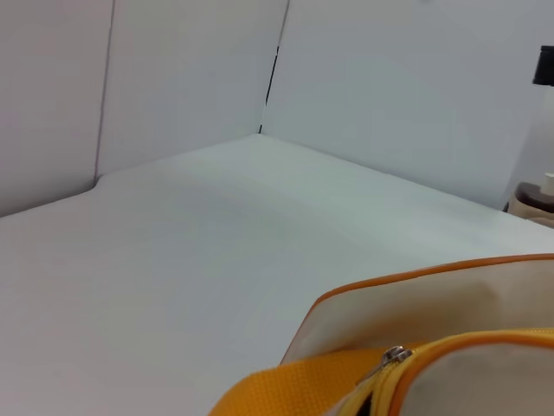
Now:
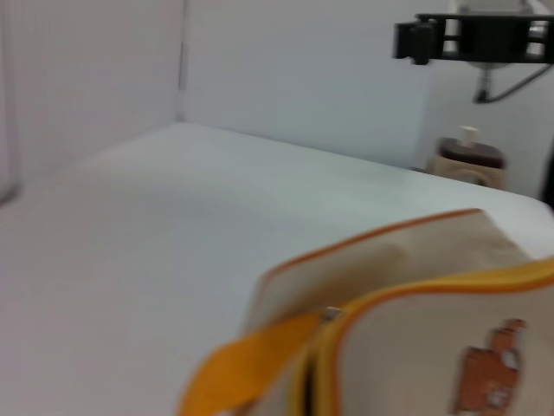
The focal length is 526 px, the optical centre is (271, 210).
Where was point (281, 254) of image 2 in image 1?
[356, 280]
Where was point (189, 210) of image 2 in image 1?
[262, 222]
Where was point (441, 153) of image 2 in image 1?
[519, 198]
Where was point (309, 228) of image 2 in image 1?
[386, 257]
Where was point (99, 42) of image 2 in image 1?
[195, 47]
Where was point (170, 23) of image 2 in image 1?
[263, 36]
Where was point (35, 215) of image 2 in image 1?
[113, 208]
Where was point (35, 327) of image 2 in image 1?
[101, 320]
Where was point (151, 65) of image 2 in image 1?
[239, 75]
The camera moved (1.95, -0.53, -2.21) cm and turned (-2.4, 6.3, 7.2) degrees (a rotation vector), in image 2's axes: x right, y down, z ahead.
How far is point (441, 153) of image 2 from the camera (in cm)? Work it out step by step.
Match in image 1: (519, 198)
Lens distortion: small
Corrected for the turn = (519, 198) rotated by (2.4, -6.3, -7.2) degrees = (448, 151)
Parallax in x = 448 − 441 = 7 px, too small to triangulate
Estimated depth ≈ 250.0 cm
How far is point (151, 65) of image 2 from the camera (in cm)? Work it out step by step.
Match in image 1: (239, 75)
Lens distortion: small
Corrected for the turn = (239, 75) rotated by (2.4, -6.3, -7.2) degrees = (161, 58)
Parallax in x = 161 − 151 = 10 px
Pixels from centre = 161 − 271 = -110 px
Depth = (focal length × move right − pixels from centre × move ahead) ÷ parallax = (526 × 1.95 − (-110) × (-2.21)) ÷ 10 = (1025.7 − 243.1) ÷ 10 = 782.6 ÷ 10 = 78.3 cm
